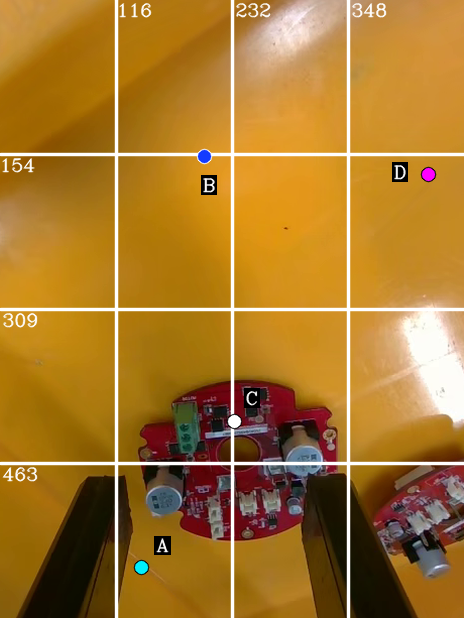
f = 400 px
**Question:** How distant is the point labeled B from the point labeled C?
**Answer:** approx. 0.111 meters

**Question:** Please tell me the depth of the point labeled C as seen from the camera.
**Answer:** approx. 0.176 meters

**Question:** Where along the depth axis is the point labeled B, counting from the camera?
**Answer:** approx. 0.128 meters

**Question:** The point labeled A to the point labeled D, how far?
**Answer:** approx. 0.255 meters

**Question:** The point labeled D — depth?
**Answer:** approx. 0.136 meters

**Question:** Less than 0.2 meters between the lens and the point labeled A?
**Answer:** nope

